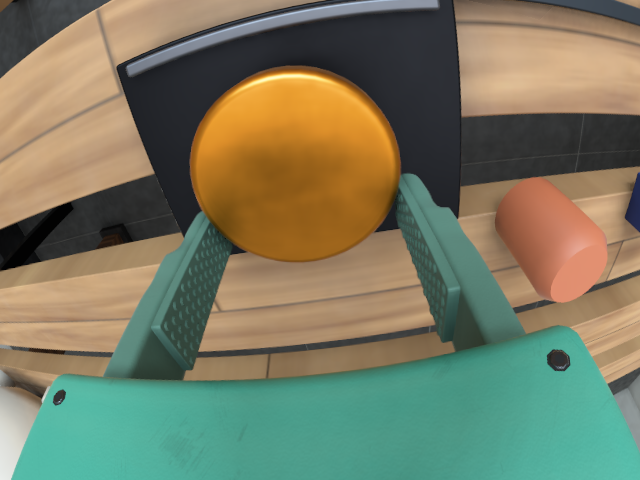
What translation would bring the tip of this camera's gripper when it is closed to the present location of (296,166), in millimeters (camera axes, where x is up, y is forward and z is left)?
(11, -33, 3)

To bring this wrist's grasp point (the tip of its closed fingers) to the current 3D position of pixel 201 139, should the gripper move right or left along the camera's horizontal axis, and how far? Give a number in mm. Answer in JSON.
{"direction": "left", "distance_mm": 36}

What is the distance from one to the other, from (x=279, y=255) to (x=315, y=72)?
0.243 ft

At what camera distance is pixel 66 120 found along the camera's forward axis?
18.1 centimetres

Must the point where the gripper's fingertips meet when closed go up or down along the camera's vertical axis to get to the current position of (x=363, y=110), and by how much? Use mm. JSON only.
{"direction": "up", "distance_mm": 28}

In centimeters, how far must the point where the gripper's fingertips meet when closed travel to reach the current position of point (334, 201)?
2.7

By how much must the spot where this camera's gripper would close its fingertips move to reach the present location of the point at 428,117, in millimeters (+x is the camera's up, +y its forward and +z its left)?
(47, 4, -60)

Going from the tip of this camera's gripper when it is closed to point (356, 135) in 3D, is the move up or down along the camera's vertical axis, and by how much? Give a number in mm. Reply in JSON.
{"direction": "up", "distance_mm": 21}

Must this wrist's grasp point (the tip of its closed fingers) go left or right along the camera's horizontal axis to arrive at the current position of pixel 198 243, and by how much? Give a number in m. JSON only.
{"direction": "left", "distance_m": 0.040}

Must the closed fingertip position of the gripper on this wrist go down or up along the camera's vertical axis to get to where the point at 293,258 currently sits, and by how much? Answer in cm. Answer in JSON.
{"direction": "down", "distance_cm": 2.2}

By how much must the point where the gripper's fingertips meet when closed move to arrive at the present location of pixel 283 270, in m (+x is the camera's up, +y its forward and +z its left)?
(-0.040, 0.121, 0.025)

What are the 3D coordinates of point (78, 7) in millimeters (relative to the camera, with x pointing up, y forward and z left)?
(709, 613, 736)

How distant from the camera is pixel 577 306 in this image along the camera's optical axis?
36.2 cm

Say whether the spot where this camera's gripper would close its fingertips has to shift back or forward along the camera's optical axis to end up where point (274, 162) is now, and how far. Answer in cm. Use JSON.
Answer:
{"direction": "back", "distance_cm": 3.4}

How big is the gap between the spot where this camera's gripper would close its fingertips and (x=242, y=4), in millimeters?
127

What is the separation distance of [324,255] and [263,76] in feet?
0.245

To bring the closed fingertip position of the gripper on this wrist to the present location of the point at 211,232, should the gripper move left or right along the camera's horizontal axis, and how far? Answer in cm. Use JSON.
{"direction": "left", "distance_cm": 3.9}

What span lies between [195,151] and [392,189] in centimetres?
7.3

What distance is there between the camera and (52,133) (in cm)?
18.5

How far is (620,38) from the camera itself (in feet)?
0.454
